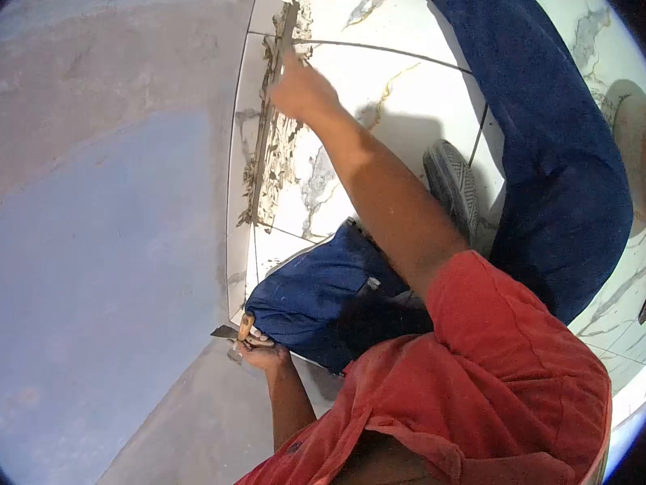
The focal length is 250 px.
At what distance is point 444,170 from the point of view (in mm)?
261

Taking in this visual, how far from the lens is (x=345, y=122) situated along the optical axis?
0.879 feet

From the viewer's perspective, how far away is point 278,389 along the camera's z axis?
17.43 inches

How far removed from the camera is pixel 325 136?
0.28 m

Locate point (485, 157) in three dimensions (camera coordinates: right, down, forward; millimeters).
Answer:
(254, -129, 309)

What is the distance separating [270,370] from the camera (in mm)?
464

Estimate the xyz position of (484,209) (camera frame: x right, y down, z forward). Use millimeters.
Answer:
(275, -55, 354)

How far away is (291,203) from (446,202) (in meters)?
0.31

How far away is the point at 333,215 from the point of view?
0.48 m

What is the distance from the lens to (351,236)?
1.488ft

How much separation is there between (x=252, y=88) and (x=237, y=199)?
22.1cm

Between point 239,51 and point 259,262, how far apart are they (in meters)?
0.52

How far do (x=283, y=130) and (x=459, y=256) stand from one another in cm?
35.8

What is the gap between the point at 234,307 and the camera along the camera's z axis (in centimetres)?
72.7

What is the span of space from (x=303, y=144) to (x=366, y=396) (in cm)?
39.9

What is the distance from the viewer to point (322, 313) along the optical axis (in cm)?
46.3

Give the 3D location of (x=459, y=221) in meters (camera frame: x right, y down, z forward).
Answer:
(0.173, -0.026, 0.281)
